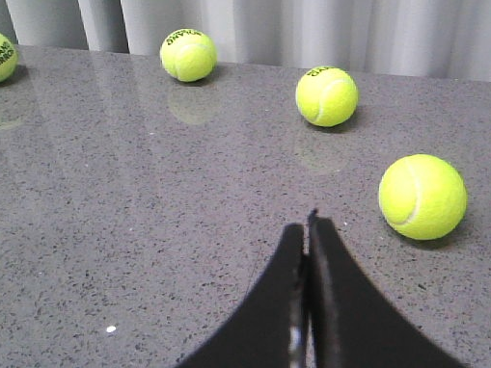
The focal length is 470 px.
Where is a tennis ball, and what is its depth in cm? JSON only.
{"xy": [422, 191], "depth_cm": 35.3}
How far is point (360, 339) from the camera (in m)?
0.07
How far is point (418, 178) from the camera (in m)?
0.36
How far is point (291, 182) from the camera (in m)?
0.44
